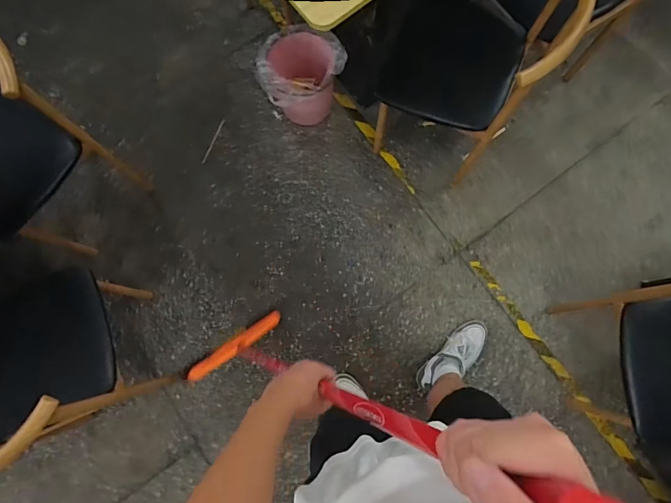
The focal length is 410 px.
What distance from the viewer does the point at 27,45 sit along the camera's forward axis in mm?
1554

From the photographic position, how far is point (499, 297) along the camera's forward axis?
136.1 centimetres

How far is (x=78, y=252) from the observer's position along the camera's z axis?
4.321 ft

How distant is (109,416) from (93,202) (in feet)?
2.380

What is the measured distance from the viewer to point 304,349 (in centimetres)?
134.1

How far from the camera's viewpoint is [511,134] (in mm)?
1469

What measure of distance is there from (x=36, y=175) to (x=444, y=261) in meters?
1.296

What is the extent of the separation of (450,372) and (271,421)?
2.762ft

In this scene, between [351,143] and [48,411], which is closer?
[48,411]

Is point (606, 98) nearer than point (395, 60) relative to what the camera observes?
No

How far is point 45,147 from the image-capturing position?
1.265 meters

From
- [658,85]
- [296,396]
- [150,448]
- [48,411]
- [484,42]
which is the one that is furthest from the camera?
[658,85]

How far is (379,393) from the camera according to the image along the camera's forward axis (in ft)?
4.283

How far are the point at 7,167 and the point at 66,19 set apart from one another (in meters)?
0.839

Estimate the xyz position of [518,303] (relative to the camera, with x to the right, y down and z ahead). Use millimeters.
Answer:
(602, 172, 1361)

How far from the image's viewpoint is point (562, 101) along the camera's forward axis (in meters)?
1.548

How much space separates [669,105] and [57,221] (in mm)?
2201

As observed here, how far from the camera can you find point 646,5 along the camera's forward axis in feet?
5.044

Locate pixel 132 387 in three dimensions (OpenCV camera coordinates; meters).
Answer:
(-0.509, 0.343, 1.040)

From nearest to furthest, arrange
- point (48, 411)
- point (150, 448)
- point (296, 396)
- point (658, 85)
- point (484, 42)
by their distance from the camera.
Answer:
point (296, 396)
point (48, 411)
point (484, 42)
point (150, 448)
point (658, 85)

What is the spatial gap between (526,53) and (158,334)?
1405 mm

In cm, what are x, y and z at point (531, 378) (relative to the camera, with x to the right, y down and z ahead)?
(62.4, 40.2, 131.4)
